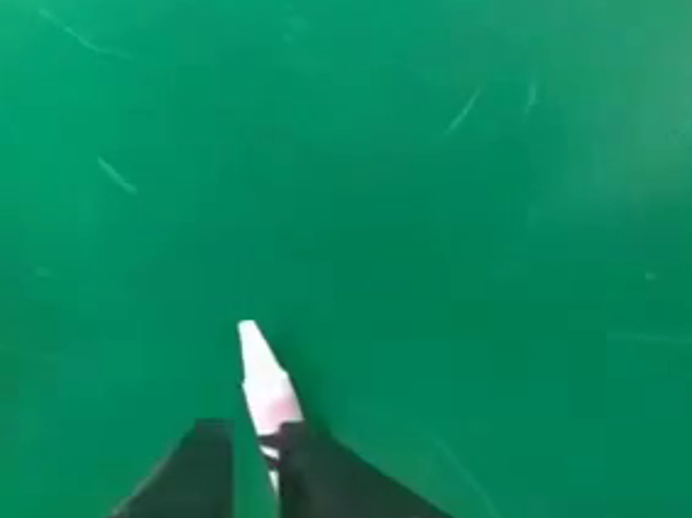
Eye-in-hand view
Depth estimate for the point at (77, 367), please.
145 millimeters
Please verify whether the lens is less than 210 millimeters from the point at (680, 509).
yes
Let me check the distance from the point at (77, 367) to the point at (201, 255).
34 millimeters
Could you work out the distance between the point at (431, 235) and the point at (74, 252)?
64 millimeters
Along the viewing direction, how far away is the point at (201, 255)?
138 millimeters
